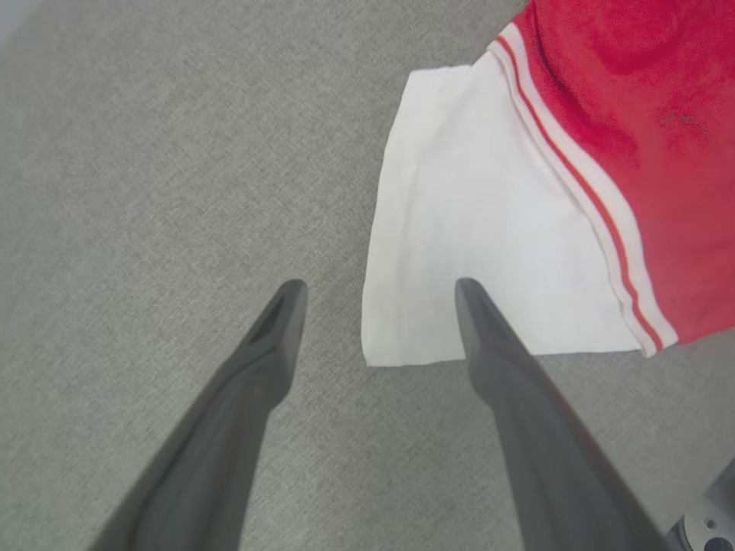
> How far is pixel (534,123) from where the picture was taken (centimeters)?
16.6 cm
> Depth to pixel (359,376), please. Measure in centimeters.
17.7 cm
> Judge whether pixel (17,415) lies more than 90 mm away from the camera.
yep
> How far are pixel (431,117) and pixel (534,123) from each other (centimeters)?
4.8 cm
